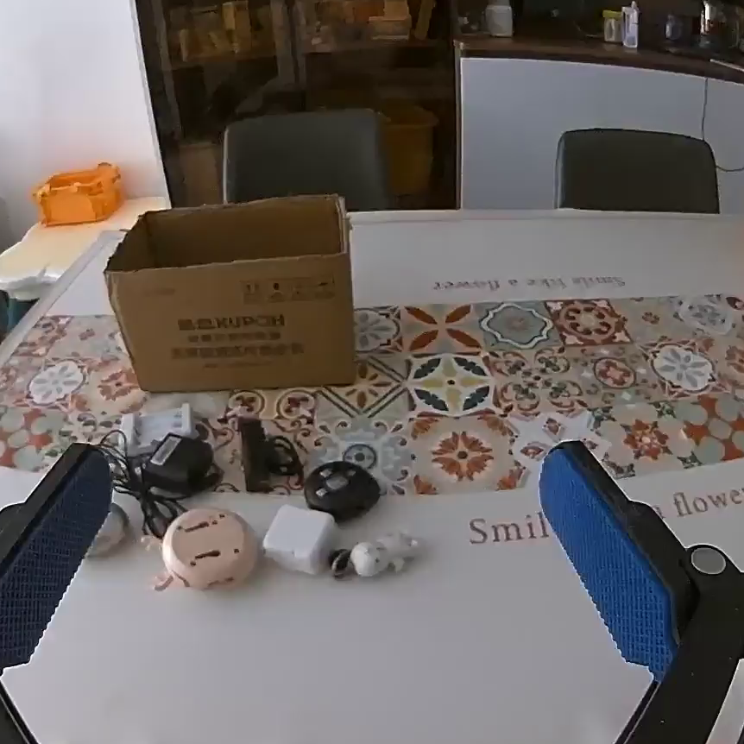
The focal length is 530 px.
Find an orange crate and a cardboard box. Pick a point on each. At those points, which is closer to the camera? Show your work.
Orange crate: pixel (75, 196), depth ≈ 166.6 cm
Cardboard box: pixel (223, 297), depth ≈ 47.6 cm
Comparison: 47.6 < 166.6
Closer: cardboard box
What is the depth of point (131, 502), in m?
0.43
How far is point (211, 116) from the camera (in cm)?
148.6
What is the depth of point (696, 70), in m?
1.08
